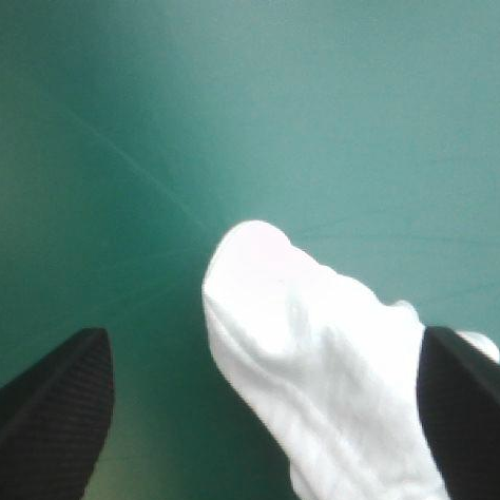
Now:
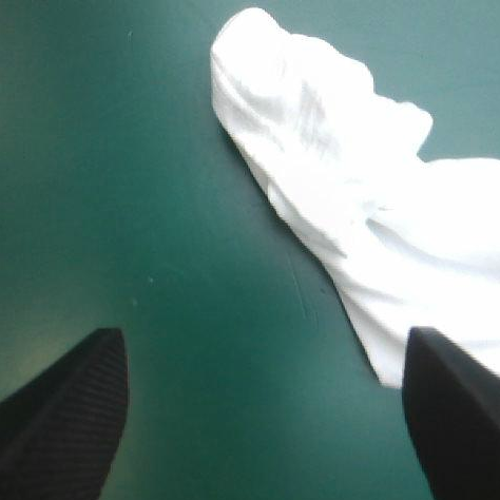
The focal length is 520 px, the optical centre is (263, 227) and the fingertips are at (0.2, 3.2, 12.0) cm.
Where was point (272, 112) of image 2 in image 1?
[288, 373]
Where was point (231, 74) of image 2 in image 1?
[232, 321]
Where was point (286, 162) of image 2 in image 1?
[314, 441]
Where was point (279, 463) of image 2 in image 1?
out of view
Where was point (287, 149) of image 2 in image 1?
[313, 420]
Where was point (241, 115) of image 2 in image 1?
[247, 371]
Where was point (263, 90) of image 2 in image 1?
[273, 341]
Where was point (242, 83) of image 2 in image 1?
[246, 334]
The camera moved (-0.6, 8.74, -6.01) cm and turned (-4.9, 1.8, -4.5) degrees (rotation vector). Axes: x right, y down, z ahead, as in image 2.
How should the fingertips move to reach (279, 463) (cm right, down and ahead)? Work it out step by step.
Same point in image 1: out of view, so can't triangulate
Depth ≈ 26.5 cm
Right of the camera = (x - centre x) × depth / focal length = (279 - 263) × 26.5 / 520 = 0.8 cm
Down from the camera = (y - centre y) × depth / focal length = (463 - 227) × 26.5 / 520 = 12.0 cm
From the fingertips = (right, down, depth) - fingertips = (0.8, 12.0, 26.5) - (0.2, 3.2, 12.0) = (0.6, 8.8, 14.5) cm
If I closed now, would that point be between the fingertips? no
